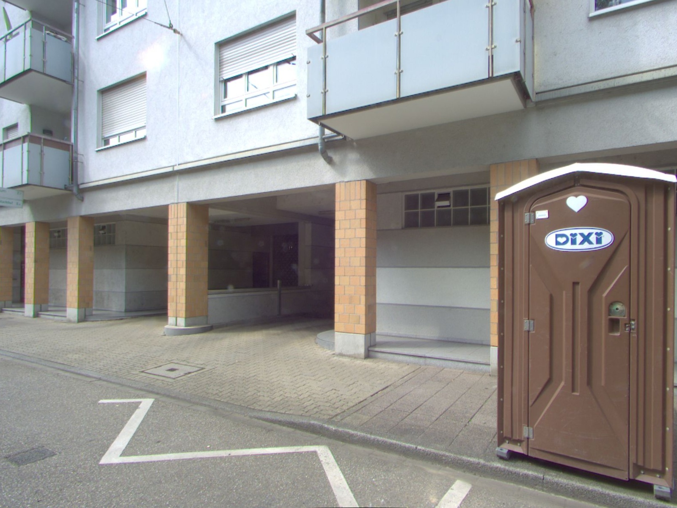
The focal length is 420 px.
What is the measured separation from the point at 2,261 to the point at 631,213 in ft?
58.6

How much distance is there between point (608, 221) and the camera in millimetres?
2778

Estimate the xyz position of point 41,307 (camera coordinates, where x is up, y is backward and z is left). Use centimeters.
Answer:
(-159, -1320, 910)

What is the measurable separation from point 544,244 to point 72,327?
11281mm

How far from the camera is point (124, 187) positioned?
1060 cm

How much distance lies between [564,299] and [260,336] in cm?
657

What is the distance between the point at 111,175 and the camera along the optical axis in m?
10.9

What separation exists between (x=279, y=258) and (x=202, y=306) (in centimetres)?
901

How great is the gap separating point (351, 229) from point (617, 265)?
4.49m

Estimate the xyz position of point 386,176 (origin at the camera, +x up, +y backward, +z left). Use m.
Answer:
(1.17, -6.55, -0.76)

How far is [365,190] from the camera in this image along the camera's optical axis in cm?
676

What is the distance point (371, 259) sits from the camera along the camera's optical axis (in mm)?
6860

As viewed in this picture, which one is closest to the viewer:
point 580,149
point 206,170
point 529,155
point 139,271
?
point 580,149

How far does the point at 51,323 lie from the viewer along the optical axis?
37.5ft

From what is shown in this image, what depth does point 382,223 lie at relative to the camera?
317 inches

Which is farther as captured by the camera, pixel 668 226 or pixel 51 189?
pixel 51 189

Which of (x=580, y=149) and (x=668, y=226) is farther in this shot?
(x=580, y=149)

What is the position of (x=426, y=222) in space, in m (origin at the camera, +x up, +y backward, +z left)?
(0.56, -7.64, -1.63)

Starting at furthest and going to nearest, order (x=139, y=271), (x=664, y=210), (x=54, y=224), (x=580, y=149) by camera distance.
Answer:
(x=54, y=224)
(x=139, y=271)
(x=580, y=149)
(x=664, y=210)

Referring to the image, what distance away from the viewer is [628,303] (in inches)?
106

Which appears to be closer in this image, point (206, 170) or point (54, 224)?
point (206, 170)

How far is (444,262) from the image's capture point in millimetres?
7340

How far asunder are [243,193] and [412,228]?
351cm
